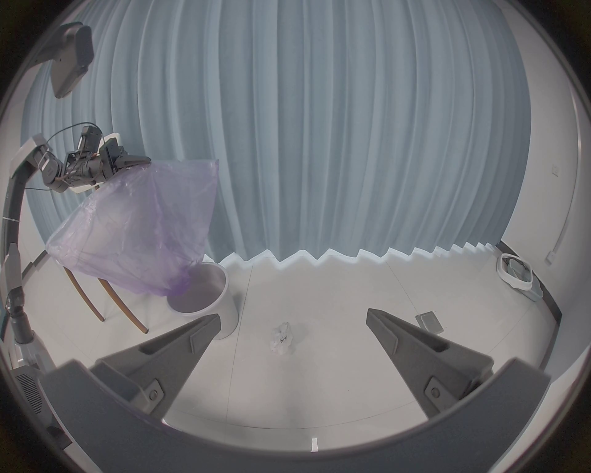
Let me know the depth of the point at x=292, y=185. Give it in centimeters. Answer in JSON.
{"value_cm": 67.7}
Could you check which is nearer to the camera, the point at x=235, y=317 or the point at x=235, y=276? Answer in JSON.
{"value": "point at x=235, y=317"}
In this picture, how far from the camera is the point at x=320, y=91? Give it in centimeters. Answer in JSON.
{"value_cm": 46.9}
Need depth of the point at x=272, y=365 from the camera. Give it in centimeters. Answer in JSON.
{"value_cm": 45.5}
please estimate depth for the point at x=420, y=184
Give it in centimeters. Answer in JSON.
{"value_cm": 64.8}
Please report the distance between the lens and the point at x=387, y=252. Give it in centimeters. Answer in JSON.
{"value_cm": 91.1}
